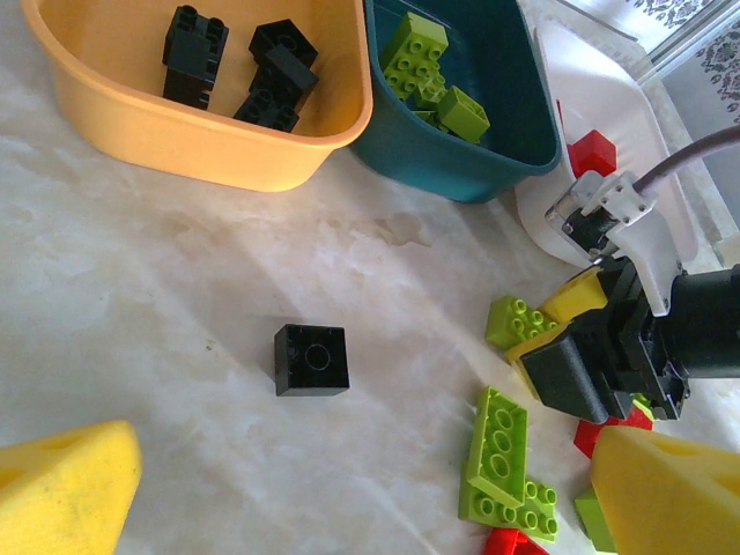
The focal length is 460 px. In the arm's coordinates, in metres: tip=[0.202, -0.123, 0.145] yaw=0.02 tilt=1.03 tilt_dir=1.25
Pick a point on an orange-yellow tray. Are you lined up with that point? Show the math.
Orange-yellow tray: at (104, 45)
Going straight down, the gripper lands at: (214, 486)
Error right in the picture ≈ -0.099 m
Error up in the picture ≈ 0.227 m
Picture right, in the arm's axes = (cos(yaw), sin(yaw)) = (cos(0.02), sin(0.02)) = (1.000, 0.020)
Picture up, in the arm's axes = (-sin(yaw), cos(yaw)) = (-0.020, 1.000)
Move = error right × picture right + error up × picture up = -0.099 × (1.000, 0.020) + 0.227 × (-0.020, 1.000) = (-0.104, 0.225) m
Target = tip + move = (0.202, -0.123) + (-0.104, 0.225) = (0.098, 0.102) m
Distance to move = √((-0.104)² + 0.225²) = 0.248 m
Lined up (within 0.02 m)? 0.248 ≥ 0.02, so no
